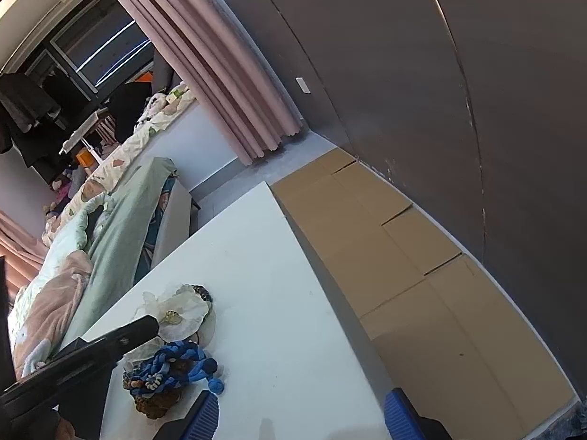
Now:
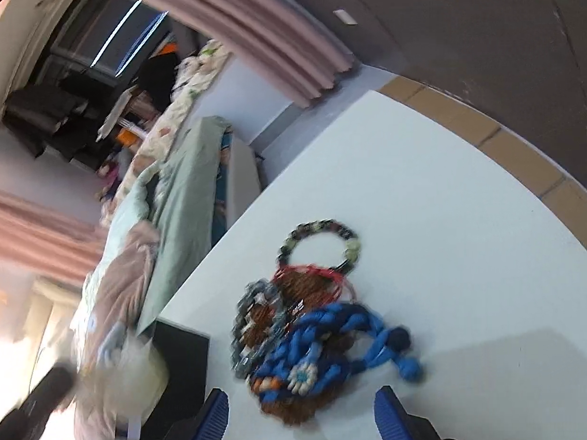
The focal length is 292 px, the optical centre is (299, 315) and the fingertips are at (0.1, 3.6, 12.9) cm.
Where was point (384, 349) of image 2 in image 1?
[201, 371]
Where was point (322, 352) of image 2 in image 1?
[169, 369]
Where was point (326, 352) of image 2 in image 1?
[172, 370]
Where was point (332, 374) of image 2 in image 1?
[168, 382]
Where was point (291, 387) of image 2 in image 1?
[146, 387]
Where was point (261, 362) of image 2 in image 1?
[136, 371]
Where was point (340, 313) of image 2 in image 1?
[181, 347]
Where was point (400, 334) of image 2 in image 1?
[209, 363]
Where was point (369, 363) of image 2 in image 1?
[190, 378]
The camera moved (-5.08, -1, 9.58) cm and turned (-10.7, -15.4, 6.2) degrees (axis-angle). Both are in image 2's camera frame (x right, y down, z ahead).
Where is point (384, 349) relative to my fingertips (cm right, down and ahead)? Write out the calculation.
In image 1: (201, 371)
Lens distortion: too large to triangulate
Depth by eye ≈ 12.4 cm
Right of the camera = (x - centre x) × depth / focal length = (384 - 299) × 12.4 / 292 = 3.6 cm
Down from the camera = (y - centre y) × depth / focal length = (349 - 315) × 12.4 / 292 = 1.4 cm
Offset = (right, down, depth) - fingertips = (3.6, 1.4, 12.4) - (0.1, 3.6, 12.9) = (3.5, -2.2, -0.5) cm
Between the fingers? no
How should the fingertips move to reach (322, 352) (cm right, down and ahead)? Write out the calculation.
In image 1: (169, 369)
Lens distortion: too large to triangulate
Depth by eye ≈ 13.7 cm
Right of the camera = (x - centre x) × depth / focal length = (322 - 299) × 13.7 / 292 = 1.1 cm
Down from the camera = (y - centre y) × depth / focal length = (352 - 315) × 13.7 / 292 = 1.7 cm
Offset = (right, down, depth) - fingertips = (1.1, 1.7, 13.7) - (0.1, 3.6, 12.9) = (1.0, -1.9, 0.8) cm
Between the fingers? maybe
